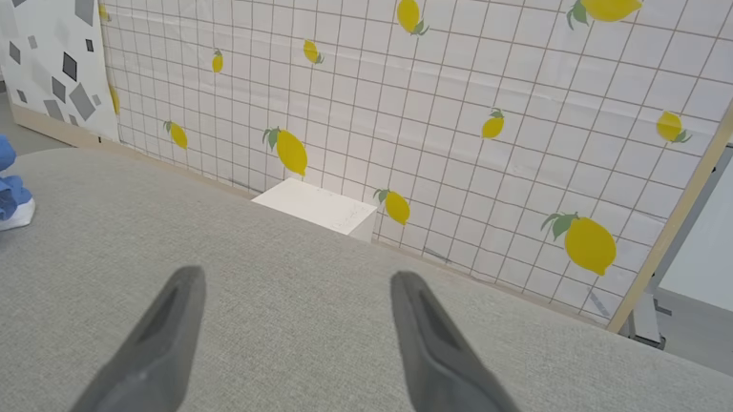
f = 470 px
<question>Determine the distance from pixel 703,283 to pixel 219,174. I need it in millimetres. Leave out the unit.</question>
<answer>1012</answer>
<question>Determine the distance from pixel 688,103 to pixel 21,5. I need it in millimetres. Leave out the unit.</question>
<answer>1539</answer>
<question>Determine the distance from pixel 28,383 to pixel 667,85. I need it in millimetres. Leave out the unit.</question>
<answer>817</answer>
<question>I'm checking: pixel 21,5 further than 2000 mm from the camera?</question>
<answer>no</answer>
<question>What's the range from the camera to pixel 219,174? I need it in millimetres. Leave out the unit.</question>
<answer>1140</answer>
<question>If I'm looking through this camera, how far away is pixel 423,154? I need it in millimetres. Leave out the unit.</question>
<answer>907</answer>
